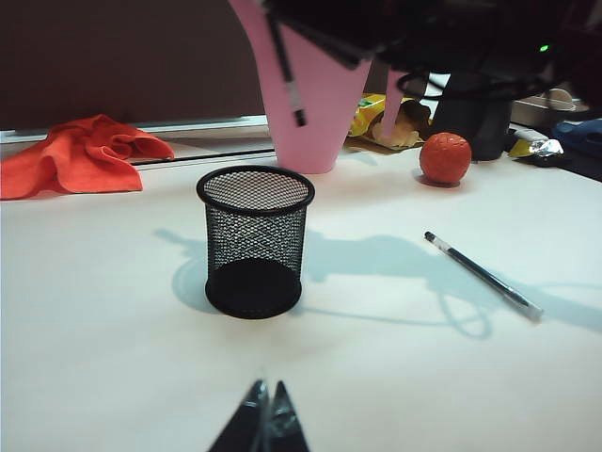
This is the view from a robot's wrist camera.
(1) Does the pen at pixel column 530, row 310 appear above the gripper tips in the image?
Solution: yes
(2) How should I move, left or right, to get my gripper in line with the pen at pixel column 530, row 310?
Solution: right
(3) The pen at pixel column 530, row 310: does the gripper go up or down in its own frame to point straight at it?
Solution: down
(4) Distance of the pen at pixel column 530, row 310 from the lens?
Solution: about 15.1 in
